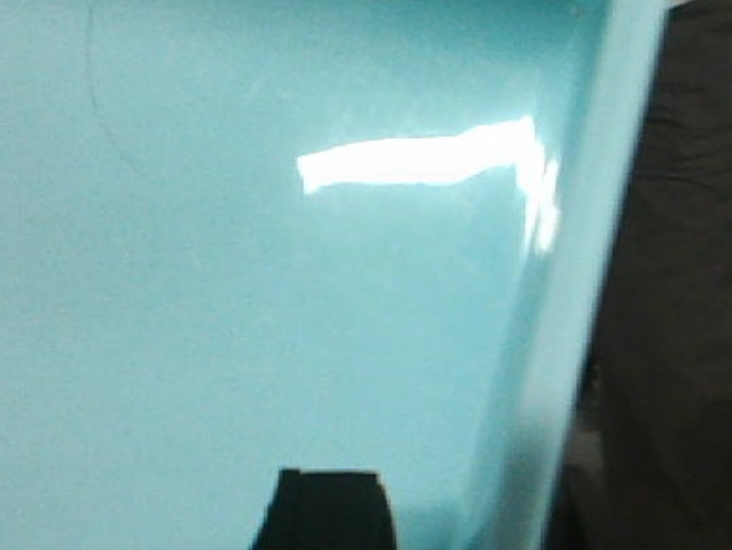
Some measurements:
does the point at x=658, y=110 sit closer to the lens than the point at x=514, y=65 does No.
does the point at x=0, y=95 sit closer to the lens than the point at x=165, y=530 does No.
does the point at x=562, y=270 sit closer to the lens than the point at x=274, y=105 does Yes.
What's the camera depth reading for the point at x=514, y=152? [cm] From the lens, the point at x=514, y=152 is about 19.5 centimeters away.
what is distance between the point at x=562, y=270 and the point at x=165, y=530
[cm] The estimated distance from the point at x=165, y=530 to the point at x=562, y=270 is 9.8 centimeters.
